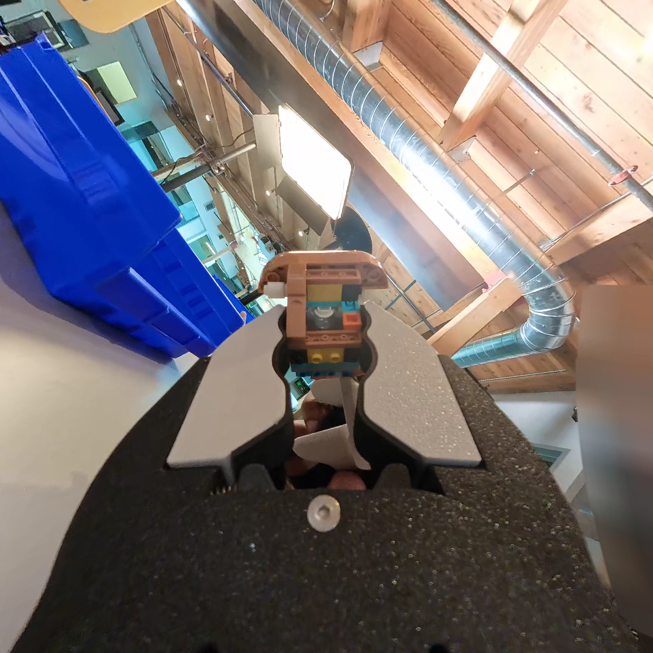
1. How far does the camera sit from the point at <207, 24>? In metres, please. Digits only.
3.08
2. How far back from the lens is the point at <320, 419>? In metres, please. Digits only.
0.23
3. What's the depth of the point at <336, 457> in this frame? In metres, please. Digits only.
0.17
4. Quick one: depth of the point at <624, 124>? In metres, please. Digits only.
1.65
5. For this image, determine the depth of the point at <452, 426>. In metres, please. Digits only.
0.07
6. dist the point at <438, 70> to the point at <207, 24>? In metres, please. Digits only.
2.72
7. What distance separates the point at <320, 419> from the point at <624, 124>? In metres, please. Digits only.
2.63
